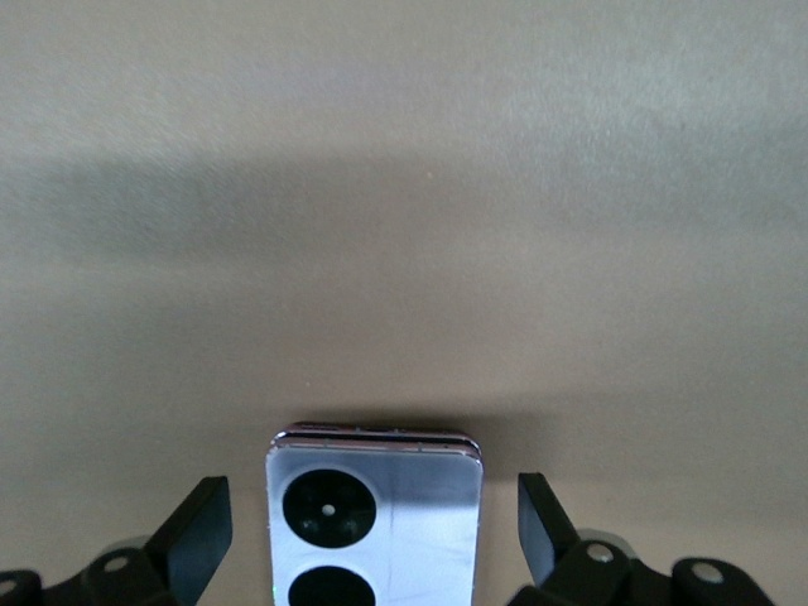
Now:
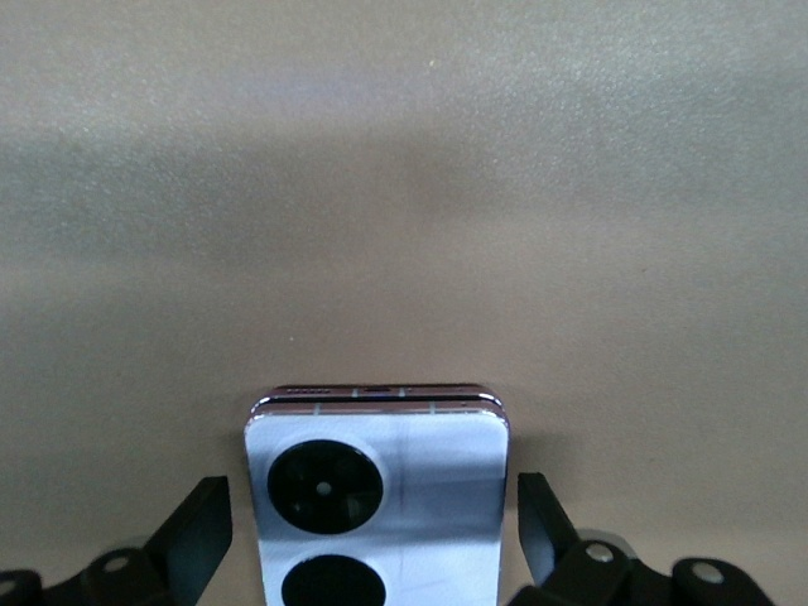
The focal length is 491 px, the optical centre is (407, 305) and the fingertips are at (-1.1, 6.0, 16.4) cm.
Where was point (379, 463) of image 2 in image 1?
[374, 491]
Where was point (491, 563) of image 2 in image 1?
[466, 581]
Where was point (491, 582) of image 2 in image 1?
[465, 598]
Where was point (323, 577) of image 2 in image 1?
[324, 585]
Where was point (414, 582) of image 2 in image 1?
[400, 594]
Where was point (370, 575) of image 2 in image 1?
[363, 585]
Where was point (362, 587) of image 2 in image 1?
[356, 596]
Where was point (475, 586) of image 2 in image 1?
[451, 600]
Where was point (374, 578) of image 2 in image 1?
[366, 589]
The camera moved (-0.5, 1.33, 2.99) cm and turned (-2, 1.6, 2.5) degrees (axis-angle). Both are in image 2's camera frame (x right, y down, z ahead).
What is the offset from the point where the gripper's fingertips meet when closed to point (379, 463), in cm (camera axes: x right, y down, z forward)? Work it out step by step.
In image 1: (374, 491)
Lens distortion: small, but the shift is too small to rely on once the turn is undone
Depth by eye ≈ 13.3 cm
Right of the camera = (x - centre x) × depth / focal length = (379 - 407) × 13.3 / 491 = -0.8 cm
Down from the camera = (y - centre y) × depth / focal length = (463 - 305) × 13.3 / 491 = 4.3 cm
From the fingertips = (right, down, depth) - fingertips = (-0.8, 4.3, 13.3) - (-1.1, 6.0, 16.4) = (0.3, -1.7, -3.1) cm
Between the fingers? no
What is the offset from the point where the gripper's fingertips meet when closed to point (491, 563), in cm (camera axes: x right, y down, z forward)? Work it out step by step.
In image 1: (466, 581)
Lens distortion: small
With the camera's turn undone = (466, 581) rotated by (2, -1.6, -2.5) degrees = (463, 556)
Disparity in x = 463 - 491 = -28 px
Pixels from centre = 463 - 407 = 56 px
Depth = (focal length × move right - pixels from centre × move ahead) / disparity = (491 × (-0.5) - 56 × 2.99) / (-28) = (-245.5 - 167.44) / (-28) = -412.94 / (-28) = 14.7 cm
Right of the camera = (x - centre x) × depth / focal length = (491 - 407) × 14.7 / 491 = 2.5 cm
Down from the camera = (y - centre y) × depth / focal length = (563 - 305) × 14.7 / 491 = 7.7 cm
From the fingertips = (right, down, depth) - fingertips = (2.5, 7.7, 14.7) - (-1.1, 6.0, 16.4) = (3.6, 1.7, -1.7) cm
Between the fingers? maybe
